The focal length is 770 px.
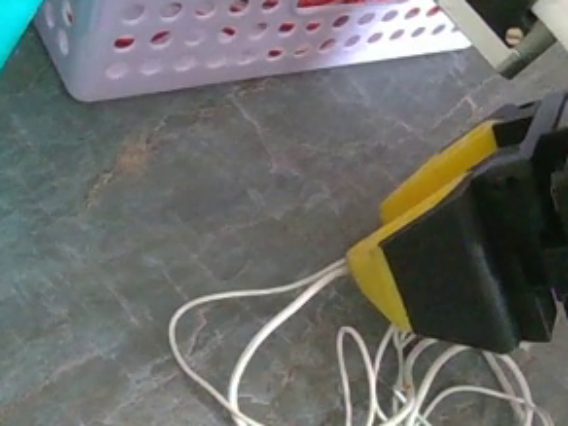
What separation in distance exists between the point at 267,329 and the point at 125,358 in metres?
0.053

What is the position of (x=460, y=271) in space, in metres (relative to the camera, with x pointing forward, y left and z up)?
(0.242, -0.056, -0.019)

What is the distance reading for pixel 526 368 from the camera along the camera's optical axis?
324mm

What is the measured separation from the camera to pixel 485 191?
0.234m

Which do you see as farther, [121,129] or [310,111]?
[310,111]

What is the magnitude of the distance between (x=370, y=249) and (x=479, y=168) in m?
0.046

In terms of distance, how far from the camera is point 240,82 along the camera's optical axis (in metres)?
0.359

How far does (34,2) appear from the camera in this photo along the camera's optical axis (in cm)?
24.0

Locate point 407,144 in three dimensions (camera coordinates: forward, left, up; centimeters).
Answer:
(37.7, -6.1, 3.3)

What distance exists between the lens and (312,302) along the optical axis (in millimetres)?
304

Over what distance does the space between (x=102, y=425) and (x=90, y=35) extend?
13.7 centimetres

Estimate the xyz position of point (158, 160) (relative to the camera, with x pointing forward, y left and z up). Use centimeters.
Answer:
(31.6, 5.1, 2.1)

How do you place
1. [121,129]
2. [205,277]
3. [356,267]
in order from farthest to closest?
[121,129]
[205,277]
[356,267]

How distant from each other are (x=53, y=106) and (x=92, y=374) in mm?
115

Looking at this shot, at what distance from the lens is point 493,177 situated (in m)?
0.232

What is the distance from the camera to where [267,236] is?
314mm

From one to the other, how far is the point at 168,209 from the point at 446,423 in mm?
138

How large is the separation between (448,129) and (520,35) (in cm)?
16.8

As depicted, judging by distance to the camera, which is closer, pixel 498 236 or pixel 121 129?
pixel 498 236

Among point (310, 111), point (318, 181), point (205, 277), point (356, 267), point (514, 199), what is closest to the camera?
point (514, 199)

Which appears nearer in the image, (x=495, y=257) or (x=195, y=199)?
(x=495, y=257)

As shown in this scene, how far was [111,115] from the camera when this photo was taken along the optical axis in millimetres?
321

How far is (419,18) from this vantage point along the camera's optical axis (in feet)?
1.239
